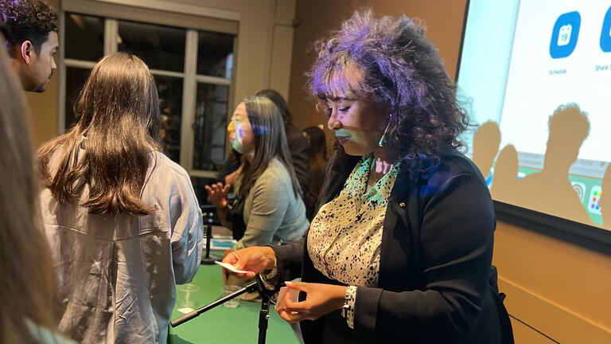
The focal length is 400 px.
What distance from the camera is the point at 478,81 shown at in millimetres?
2123

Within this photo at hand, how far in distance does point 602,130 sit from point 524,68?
536 mm

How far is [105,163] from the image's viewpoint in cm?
115

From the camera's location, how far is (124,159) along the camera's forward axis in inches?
45.9

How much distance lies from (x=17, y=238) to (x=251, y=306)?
1810 millimetres

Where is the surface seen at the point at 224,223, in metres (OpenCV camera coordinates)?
(-0.49, 0.31, 2.42)

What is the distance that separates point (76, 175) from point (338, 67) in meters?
0.80

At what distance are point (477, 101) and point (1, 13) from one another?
2.05 m

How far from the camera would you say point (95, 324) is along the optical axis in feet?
3.95

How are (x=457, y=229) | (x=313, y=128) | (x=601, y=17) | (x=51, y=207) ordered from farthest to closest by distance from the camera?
(x=313, y=128)
(x=601, y=17)
(x=51, y=207)
(x=457, y=229)

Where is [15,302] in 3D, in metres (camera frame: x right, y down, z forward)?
(-0.27, 0.12, 0.37)

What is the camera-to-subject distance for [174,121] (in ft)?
18.9

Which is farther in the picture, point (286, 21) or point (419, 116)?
point (286, 21)

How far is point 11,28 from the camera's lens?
4.13ft

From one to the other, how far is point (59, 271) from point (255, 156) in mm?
1134

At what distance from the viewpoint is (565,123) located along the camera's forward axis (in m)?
1.53

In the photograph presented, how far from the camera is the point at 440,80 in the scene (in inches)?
36.1

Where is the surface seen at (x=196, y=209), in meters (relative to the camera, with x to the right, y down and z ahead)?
(-0.36, 0.12, 1.32)

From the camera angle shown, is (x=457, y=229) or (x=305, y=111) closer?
(x=457, y=229)

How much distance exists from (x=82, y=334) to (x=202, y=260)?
1.29 m

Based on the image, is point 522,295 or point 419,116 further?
point 522,295

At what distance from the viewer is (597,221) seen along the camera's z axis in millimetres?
1387

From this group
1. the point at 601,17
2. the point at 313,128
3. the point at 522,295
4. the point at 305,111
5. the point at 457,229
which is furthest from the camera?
the point at 305,111
